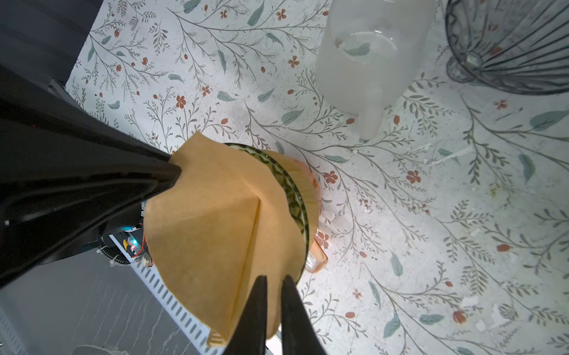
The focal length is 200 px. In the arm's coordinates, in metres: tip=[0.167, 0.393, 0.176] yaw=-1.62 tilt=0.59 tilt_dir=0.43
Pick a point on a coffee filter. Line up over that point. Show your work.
Coffee filter: pixel (212, 234)
Spot straight below the gripper: (277, 278)
Gap right in the picture: about -0.052 m
Gap up in the picture: about 0.013 m
Picture right, in the arm's axes = (cos(yaw), sin(yaw)) = (cos(-1.62), sin(-1.62)) = (-0.049, -0.999)
Picture up, in the arm's axes = (-sin(yaw), cos(yaw)) = (0.999, -0.049)
Move = gap right * picture right + gap up * picture up = -0.052 * (-0.049, -0.999) + 0.013 * (0.999, -0.049) = (0.016, 0.051) m
New position = tip + move = (0.167, 0.393) + (0.016, 0.051) = (0.183, 0.444) m
Length of the move = sqrt(0.016^2 + 0.051^2) = 0.053 m
Lined up already (within 0.02 m)? 0.053 >= 0.02, so no
